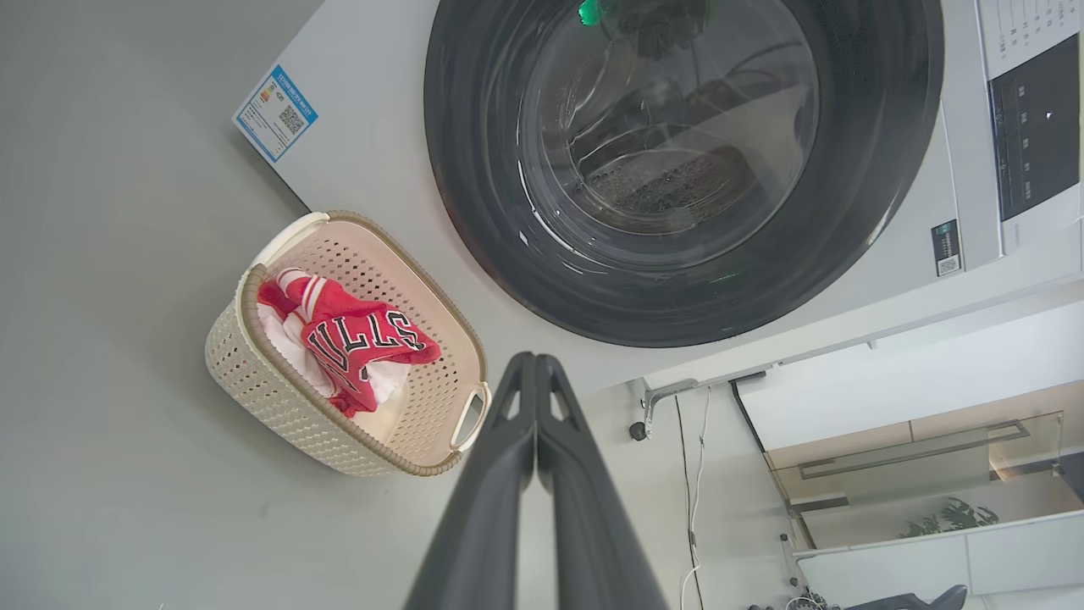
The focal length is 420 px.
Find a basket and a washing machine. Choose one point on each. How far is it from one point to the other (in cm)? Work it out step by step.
Basket: at (333, 244), depth ≈ 47.5 cm
Washing machine: at (667, 174), depth ≈ 47.0 cm
Difference across the image ≈ 38.8 cm
Depth difference = 47.5 - 47.0 = 0.5 cm
Total distance = √(difference across the image² + depth difference²) = √(38.8² + 0.5²) = 38.8 cm
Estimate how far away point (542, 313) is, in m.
0.51
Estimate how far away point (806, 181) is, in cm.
40.2
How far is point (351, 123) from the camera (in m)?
0.47
